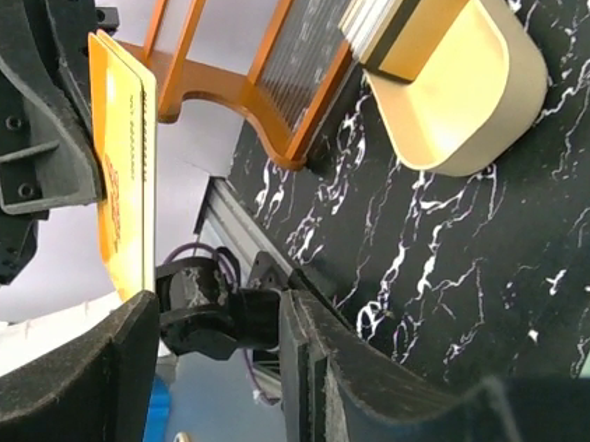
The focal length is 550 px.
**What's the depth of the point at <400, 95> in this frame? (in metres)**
0.440 metres

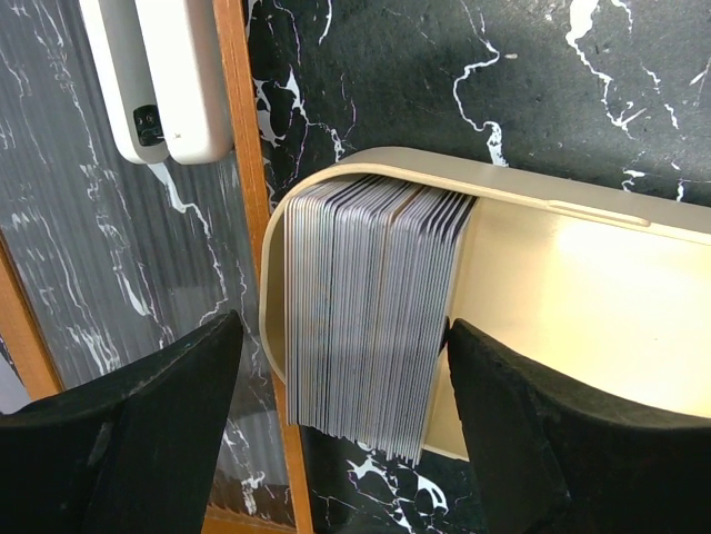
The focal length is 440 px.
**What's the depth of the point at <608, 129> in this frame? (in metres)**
0.141 metres

